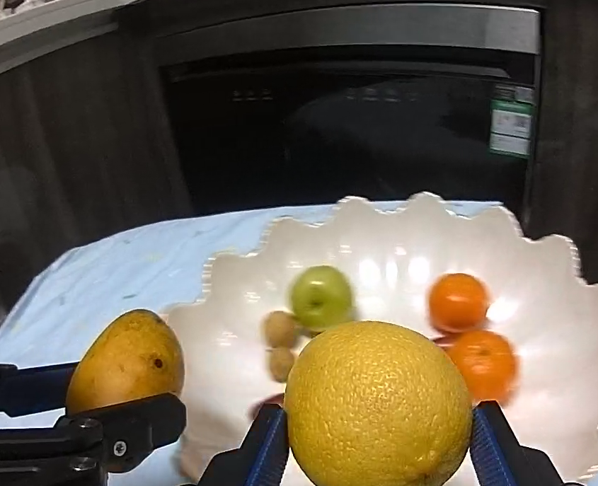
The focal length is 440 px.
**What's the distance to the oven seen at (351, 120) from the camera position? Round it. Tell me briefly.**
Looking through the camera, the oven seen at (351, 120) is about 22 inches away.

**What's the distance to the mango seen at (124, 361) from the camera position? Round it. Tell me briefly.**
Looking through the camera, the mango seen at (124, 361) is about 6 inches away.

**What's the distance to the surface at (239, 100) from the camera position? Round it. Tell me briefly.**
Looking through the camera, the surface at (239, 100) is about 25 inches away.

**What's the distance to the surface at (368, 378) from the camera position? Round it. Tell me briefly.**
Looking through the camera, the surface at (368, 378) is about 4 inches away.

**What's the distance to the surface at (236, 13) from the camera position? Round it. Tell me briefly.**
Looking through the camera, the surface at (236, 13) is about 22 inches away.

